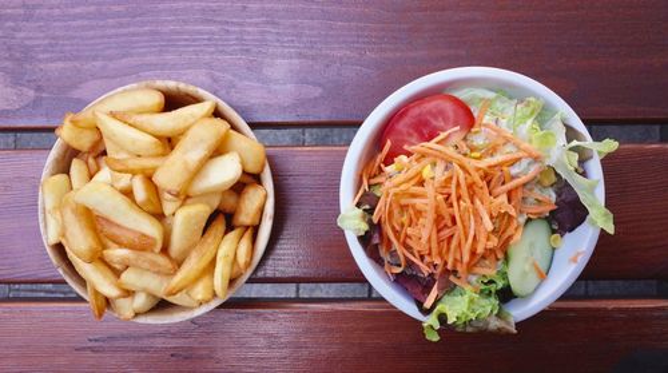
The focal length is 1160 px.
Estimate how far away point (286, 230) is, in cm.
86.9
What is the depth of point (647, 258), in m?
0.871
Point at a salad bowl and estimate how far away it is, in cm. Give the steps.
Position in the image: (449, 83)
Opposite edges: (374, 110), (580, 270)
Span in the image = √((580 - 374)² + (270 - 110)²) = 261 px
Actual span ≈ 17.3 cm
Depth = focal length × actual span / span in the image = 1160 × 17.3 / 261 = 76.9 cm
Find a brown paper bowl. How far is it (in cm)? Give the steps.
Position in the image: (173, 102)
Opposite edges: (111, 310), (205, 91)
Span in the image = √((205 - 111)² + (310 - 91)²) = 238 px
Actual span ≈ 16.9 cm
Depth = focal length × actual span / span in the image = 1160 × 16.9 / 238 = 82.4 cm
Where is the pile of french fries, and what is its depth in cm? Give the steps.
Position in the image: (154, 203)
Opposite edges: (130, 91), (181, 305)
Span in the image = √((181 - 130)² + (305 - 91)²) = 220 px
Actual span ≈ 14.9 cm
Depth = focal length × actual span / span in the image = 1160 × 14.9 / 220 = 78.6 cm
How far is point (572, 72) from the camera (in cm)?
86.5
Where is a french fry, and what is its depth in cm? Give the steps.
Position in the image: (167, 119)
Opposite edges: (112, 115), (213, 111)
Span in the image = √((213 - 112)² + (115 - 111)²) = 101 px
Actual span ≈ 6.8 cm
Depth = focal length × actual span / span in the image = 1160 × 6.8 / 101 = 78.1 cm
